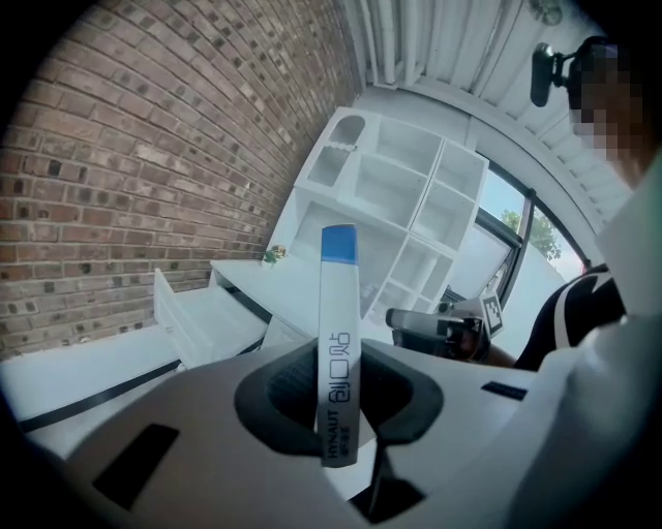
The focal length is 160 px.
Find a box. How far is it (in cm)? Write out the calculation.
Position in the image: (338, 340)
Endpoints: (317, 345), (360, 346)
Size in pixels = sqrt((360 - 317)^2 + (346 - 345)^2) = 43 px
True size: about 2.4 cm
Distance from the camera = focal length * true size / size in pixels = 160 * 2.4 / 43 = 8.9 cm
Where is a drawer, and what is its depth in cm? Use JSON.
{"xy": [206, 320], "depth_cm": 48.8}
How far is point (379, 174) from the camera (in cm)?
89.0
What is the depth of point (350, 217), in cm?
107.6
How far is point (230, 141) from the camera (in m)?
0.493
